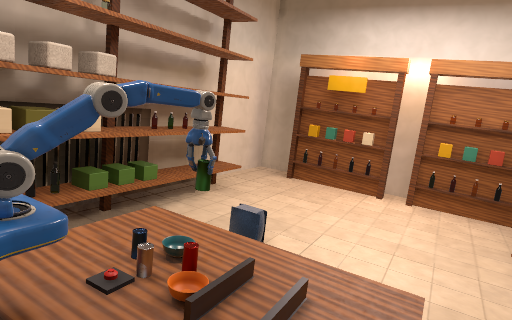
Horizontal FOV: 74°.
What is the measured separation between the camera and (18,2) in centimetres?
317.2

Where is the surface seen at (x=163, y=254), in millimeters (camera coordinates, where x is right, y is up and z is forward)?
(-383, -391, 1406)

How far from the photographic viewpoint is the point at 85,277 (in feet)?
3.853

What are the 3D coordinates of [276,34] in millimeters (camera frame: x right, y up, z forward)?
(453, 2772, 7503)

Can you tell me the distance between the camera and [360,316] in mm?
1135

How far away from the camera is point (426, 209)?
19.063 feet

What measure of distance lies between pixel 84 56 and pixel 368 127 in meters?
4.769

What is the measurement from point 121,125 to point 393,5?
527.9 centimetres

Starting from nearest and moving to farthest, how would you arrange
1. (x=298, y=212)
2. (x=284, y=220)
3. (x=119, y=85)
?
1. (x=119, y=85)
2. (x=284, y=220)
3. (x=298, y=212)

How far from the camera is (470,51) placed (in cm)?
576.6

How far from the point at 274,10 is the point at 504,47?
13.958 ft

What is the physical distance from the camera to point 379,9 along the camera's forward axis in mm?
6416

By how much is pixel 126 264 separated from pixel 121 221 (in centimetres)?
45.3

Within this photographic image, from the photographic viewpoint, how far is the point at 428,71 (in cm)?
610.3

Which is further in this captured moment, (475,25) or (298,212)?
(475,25)

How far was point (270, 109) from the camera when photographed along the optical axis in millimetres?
7740

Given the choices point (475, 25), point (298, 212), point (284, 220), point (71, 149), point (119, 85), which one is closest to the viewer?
point (119, 85)

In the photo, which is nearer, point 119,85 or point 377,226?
point 119,85

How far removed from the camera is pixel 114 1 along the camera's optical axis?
3618 mm

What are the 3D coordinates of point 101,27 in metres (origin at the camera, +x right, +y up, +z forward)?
(-1.787, 1.532, 3.928)

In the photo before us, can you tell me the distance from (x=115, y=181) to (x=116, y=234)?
2379mm

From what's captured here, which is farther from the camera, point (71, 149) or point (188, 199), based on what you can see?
point (188, 199)

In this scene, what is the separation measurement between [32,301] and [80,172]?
2.704 m
